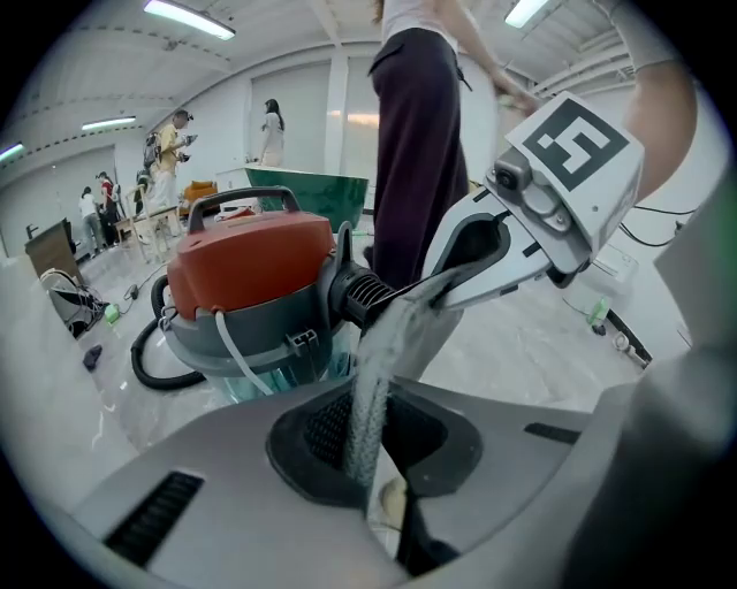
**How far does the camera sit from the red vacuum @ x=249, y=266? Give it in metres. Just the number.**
0.130

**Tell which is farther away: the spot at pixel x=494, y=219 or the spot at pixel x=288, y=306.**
spot at pixel x=288, y=306

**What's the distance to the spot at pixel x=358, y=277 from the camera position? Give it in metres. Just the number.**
0.162

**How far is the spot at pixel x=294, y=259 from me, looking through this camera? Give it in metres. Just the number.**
0.158

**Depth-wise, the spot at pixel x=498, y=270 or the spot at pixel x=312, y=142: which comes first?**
spot at pixel x=498, y=270

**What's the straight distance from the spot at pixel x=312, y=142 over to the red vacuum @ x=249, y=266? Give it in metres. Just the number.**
3.225

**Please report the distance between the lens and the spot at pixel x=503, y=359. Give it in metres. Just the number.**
0.537

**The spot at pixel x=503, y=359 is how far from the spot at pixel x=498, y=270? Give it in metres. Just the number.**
0.669

